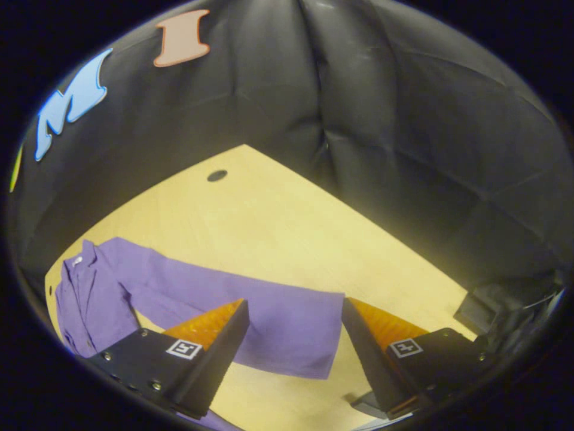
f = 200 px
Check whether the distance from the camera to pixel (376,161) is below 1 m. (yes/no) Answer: Yes.
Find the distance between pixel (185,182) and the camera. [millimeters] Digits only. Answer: 467
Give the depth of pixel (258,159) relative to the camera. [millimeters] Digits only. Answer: 497
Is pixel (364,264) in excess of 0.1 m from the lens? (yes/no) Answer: Yes.
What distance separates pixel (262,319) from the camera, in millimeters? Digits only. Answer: 177
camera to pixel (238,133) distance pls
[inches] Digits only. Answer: 22.0
